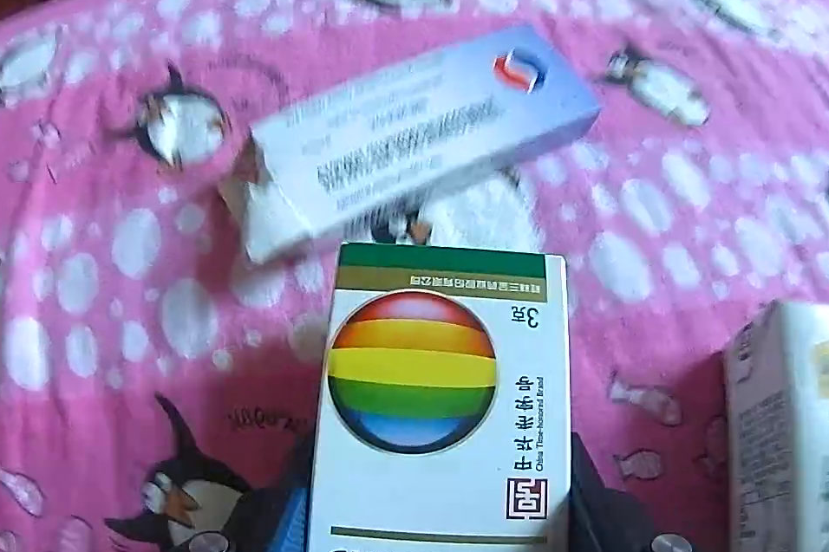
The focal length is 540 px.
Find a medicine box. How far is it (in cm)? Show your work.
Location: (442, 471)
Edges: (309, 486), (567, 500)
Size in pixels = √((567 − 309)² + (500 − 486)²) = 258 px
True size ≈ 4.9 cm
Distance = focal length × true size / size in pixels = 540 × 4.9 / 258 = 10.3 cm
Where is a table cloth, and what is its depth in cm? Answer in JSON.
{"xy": [11, 290], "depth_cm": 14.1}
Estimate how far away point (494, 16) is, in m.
0.202
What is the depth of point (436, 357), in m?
0.105
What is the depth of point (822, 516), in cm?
9.6
